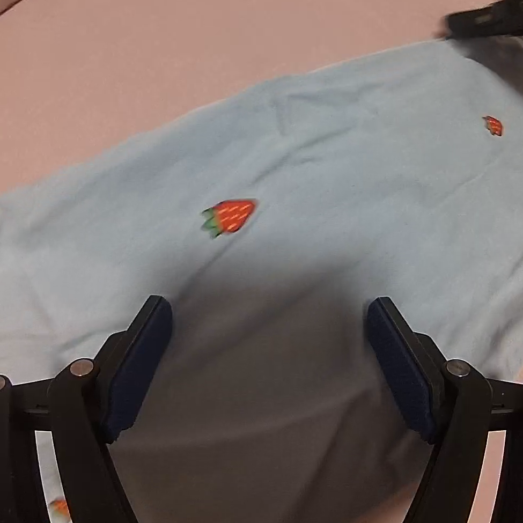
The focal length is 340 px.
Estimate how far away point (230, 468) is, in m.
0.092
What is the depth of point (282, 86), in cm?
16.9
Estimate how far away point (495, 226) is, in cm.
13.2
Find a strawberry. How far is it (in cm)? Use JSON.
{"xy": [226, 216], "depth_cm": 13.4}
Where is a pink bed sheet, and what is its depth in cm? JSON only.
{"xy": [172, 23], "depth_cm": 20.6}
